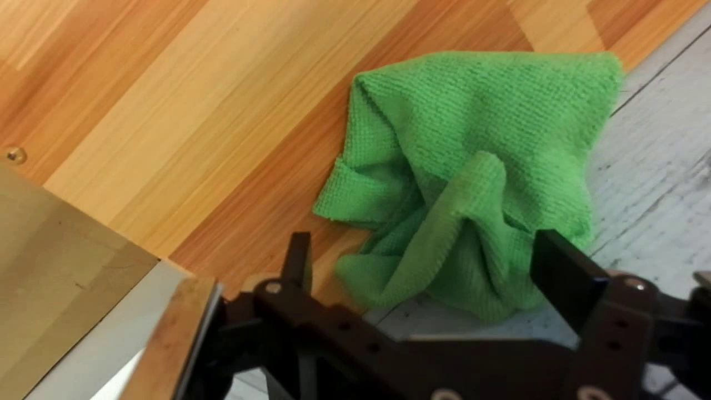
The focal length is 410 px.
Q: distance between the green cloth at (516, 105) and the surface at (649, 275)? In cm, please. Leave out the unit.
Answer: 8.0
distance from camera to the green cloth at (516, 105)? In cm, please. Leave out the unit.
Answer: 15.6
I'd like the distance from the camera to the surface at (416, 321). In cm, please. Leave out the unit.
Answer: 19.9
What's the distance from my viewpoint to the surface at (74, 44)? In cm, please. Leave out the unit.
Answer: 15.1
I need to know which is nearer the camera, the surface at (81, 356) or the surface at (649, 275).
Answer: surface at (649, 275)
